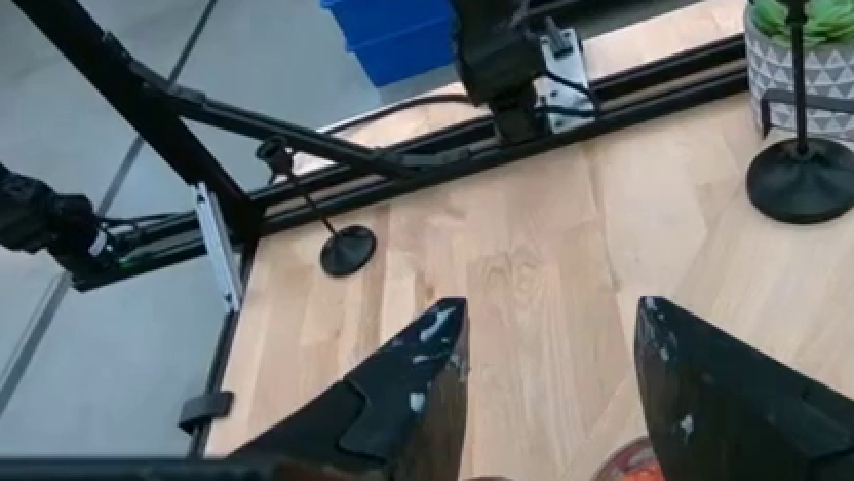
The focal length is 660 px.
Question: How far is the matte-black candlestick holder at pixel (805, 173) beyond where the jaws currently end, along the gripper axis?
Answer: 29.9 cm from the fingertips.

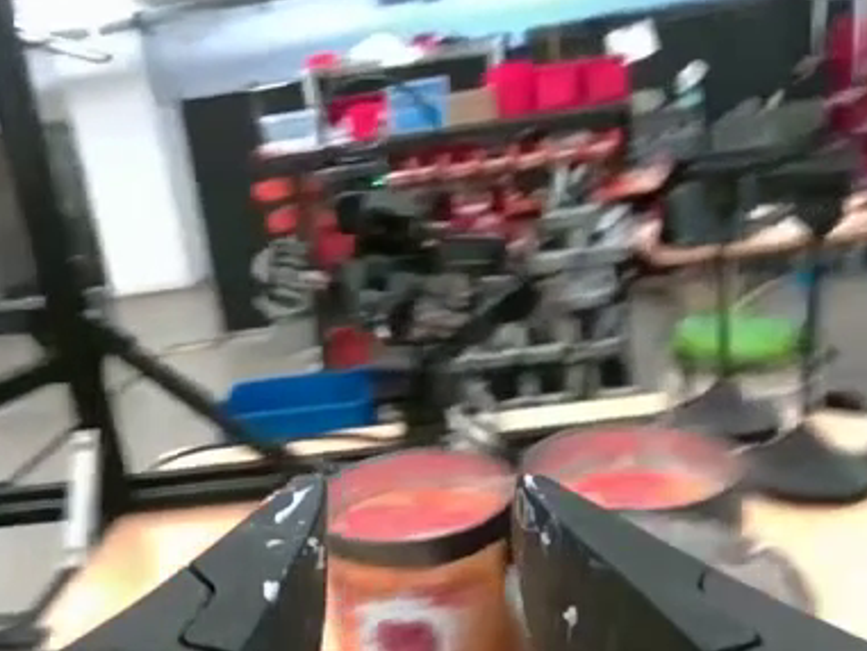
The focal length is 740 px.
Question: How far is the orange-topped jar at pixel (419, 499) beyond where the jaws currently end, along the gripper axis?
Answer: 14.9 cm from the fingertips.

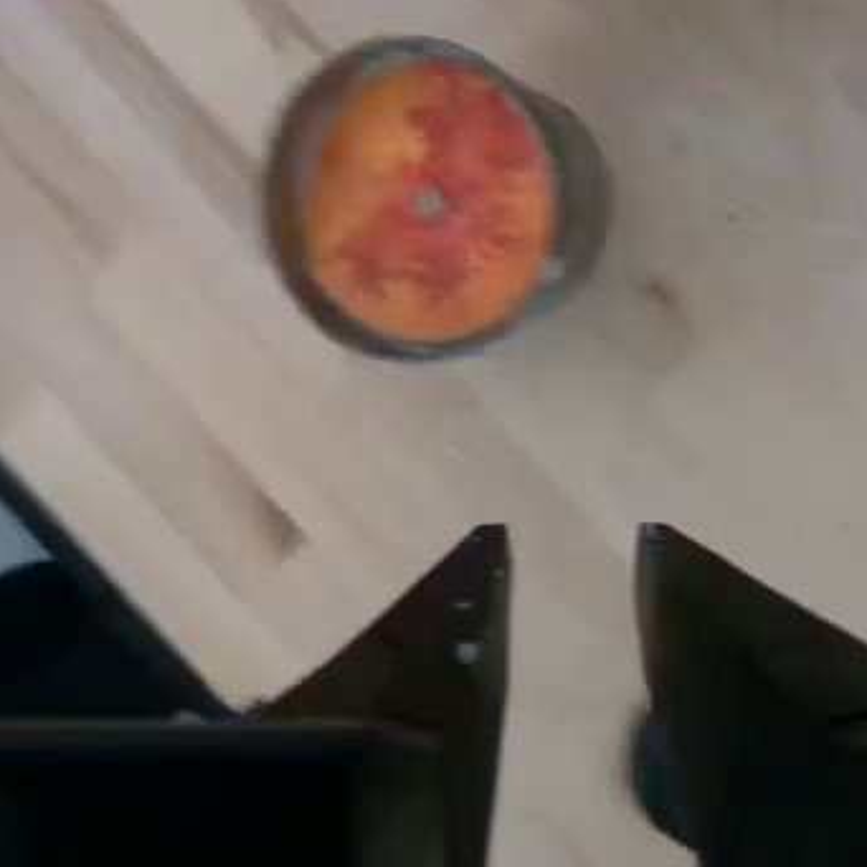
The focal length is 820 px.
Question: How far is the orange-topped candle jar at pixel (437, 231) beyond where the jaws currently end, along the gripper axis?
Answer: 11.4 cm from the fingertips.

